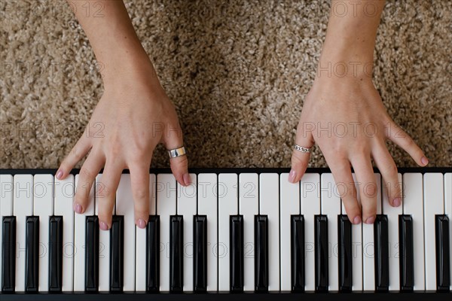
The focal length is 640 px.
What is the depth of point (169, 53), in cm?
82.4
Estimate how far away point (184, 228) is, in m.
0.736
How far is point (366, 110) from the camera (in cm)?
74.6
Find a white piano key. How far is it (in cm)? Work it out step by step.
Pixel: (332, 226)
Opposite edges: (328, 173), (334, 290)
Size in the image = sqrt((334 - 328)**2 + (290 - 173)**2) = 117 px
True size ~ 13.5 cm
Distance = focal length * true size / size in the image = 640 * 13.5 / 117 = 73.8 cm
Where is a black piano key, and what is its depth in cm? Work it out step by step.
Pixel: (176, 253)
Opposite edges: (176, 215), (176, 291)
Size in the image = 291 - 215 = 76 px
True size ~ 8.6 cm
Distance = focal length * true size / size in the image = 640 * 8.6 / 76 = 72.4 cm
